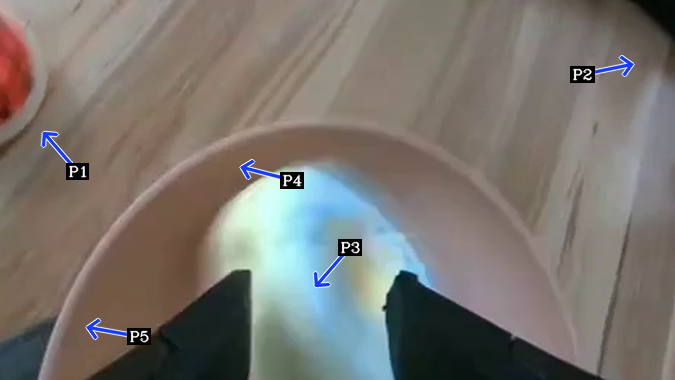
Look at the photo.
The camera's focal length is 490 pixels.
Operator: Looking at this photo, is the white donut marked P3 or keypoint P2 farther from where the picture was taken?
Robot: keypoint P2
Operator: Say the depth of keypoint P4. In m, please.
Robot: 0.160
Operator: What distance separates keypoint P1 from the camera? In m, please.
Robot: 0.157
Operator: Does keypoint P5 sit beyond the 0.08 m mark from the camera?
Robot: yes
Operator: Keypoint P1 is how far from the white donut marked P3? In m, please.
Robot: 0.107
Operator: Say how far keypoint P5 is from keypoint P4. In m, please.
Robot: 0.067
